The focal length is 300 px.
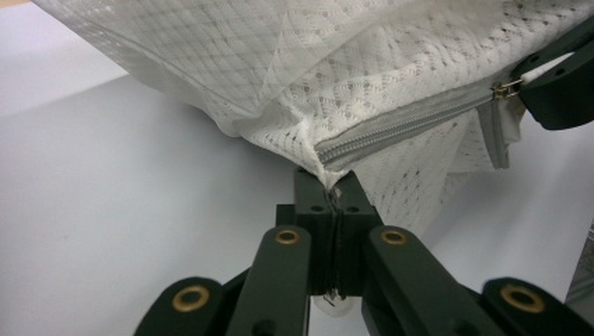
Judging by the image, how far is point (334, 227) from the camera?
83 millimetres

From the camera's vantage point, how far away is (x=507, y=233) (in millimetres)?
190

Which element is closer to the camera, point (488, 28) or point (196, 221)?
point (488, 28)

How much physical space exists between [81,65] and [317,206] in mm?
270

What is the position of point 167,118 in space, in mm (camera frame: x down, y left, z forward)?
(-36, 94, 223)

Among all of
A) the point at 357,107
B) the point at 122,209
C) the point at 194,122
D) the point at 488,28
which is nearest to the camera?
the point at 357,107

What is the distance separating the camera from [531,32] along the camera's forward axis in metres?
0.12

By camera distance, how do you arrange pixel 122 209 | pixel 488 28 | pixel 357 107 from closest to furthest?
pixel 357 107 < pixel 488 28 < pixel 122 209

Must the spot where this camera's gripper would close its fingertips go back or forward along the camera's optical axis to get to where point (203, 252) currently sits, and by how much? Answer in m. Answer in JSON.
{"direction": "forward", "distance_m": 0.045}

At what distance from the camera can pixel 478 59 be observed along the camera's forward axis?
0.12m

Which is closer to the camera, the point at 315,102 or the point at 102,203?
the point at 315,102

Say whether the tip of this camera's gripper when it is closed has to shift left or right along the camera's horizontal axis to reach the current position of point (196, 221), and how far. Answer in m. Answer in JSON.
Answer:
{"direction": "left", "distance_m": 0.066}

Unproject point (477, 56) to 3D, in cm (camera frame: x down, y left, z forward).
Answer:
(-4.3, -7.0, 11.6)

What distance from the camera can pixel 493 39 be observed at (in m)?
0.13

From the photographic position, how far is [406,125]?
0.373ft

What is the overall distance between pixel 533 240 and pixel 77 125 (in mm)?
309

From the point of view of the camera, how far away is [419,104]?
0.363ft

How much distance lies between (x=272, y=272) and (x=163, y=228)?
12.4cm

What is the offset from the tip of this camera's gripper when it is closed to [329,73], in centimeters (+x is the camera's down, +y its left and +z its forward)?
(-4.2, -0.2, 0.0)

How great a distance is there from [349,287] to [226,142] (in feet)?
0.51

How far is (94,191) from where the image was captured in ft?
0.57

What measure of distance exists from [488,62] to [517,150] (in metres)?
0.17

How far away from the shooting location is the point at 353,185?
0.10 m

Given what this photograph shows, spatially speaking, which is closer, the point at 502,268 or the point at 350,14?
the point at 350,14

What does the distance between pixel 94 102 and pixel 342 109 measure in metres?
0.21

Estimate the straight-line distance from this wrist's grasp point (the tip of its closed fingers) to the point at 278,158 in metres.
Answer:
0.10

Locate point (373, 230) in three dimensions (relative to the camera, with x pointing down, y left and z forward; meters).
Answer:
(0.015, -0.019, 0.073)
